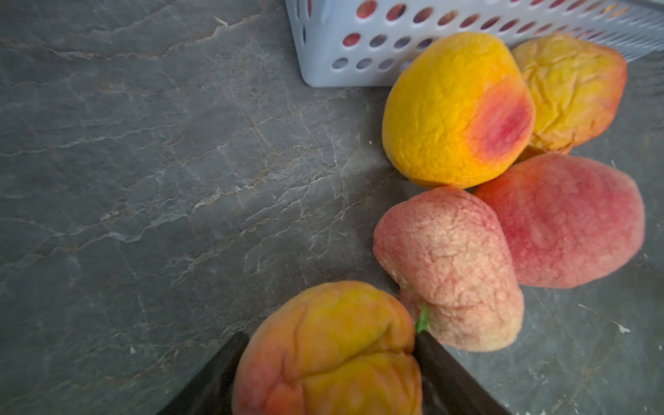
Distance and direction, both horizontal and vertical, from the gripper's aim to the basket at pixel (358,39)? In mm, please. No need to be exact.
The offset is 14 mm to the right and 106 mm up.
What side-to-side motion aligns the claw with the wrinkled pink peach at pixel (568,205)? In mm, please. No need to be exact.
Around 105 mm to the right.
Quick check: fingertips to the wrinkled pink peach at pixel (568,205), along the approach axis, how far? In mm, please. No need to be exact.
About 30 mm.
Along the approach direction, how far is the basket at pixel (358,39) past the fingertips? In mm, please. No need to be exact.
I'd say 73 mm.
